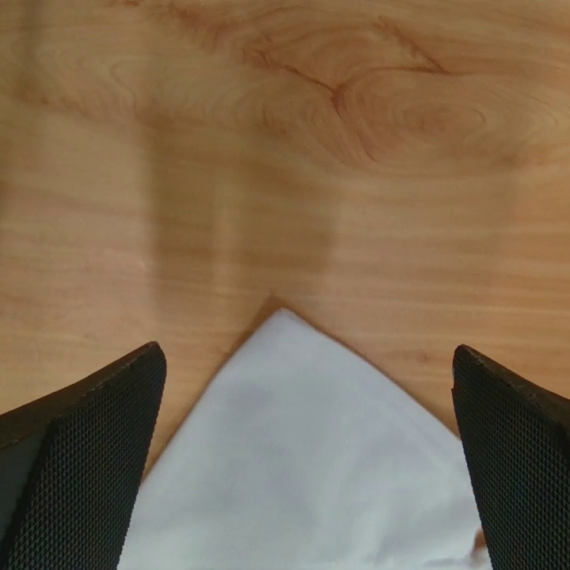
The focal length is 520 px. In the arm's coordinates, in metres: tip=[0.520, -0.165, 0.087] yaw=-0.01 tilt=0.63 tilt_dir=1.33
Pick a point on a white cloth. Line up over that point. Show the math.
White cloth: at (308, 477)
Where the gripper would land: (281, 291)
Error right in the image ~ 0.013 m
Error up in the image ~ -0.095 m
Image right, in the arm's axes = (cos(yaw), sin(yaw)) = (cos(-0.01), sin(-0.01)) = (1.000, -0.010)
Image up, in the arm's axes = (-sin(yaw), cos(yaw)) = (0.010, 1.000)
Move = error right * image right + error up * image up = 0.013 * (1.000, -0.010) + (-0.095) * (0.010, 1.000) = (0.012, -0.095) m
Target = tip + move = (0.520, -0.165) + (0.012, -0.095) = (0.532, -0.260) m
Length of the move = sqrt(0.012**2 + (-0.095)**2) = 0.096 m
Lined up before the move (within 0.02 m)? 0.096 >= 0.02, so no
